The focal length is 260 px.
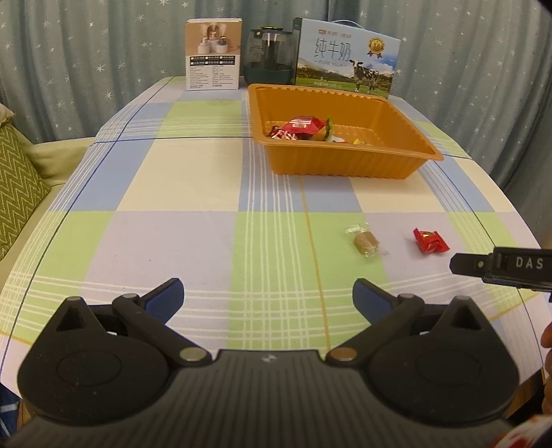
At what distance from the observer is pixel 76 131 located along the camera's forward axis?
2.738 ft

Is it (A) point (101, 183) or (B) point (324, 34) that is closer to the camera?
(A) point (101, 183)

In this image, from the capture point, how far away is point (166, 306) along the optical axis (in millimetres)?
110

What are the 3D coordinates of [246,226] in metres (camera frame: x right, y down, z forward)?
(-0.023, 0.009, 0.269)

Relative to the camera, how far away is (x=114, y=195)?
287mm

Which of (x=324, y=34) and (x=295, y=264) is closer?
(x=295, y=264)

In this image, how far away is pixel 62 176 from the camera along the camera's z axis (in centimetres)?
79.5

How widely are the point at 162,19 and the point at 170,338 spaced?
0.913 metres

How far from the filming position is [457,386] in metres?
0.038

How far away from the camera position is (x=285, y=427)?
0.037 meters

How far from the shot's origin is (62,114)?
2.468 ft

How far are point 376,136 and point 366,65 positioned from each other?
27.3cm

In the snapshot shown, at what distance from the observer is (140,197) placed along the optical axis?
11.37 inches

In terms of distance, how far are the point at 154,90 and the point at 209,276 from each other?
1.950ft

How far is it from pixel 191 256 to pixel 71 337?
0.183 m

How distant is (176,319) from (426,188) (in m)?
0.388

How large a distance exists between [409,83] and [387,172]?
718mm

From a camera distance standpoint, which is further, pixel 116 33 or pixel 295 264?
pixel 116 33

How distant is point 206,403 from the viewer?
0.043 metres

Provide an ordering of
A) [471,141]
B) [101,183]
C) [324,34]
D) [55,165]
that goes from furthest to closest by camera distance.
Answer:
[471,141], [55,165], [324,34], [101,183]

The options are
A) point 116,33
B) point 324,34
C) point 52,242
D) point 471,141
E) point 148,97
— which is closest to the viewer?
point 52,242

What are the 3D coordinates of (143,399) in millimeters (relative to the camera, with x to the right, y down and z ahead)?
(-27, 39, 40)

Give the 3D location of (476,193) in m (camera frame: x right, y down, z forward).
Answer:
(0.391, -0.047, 0.364)
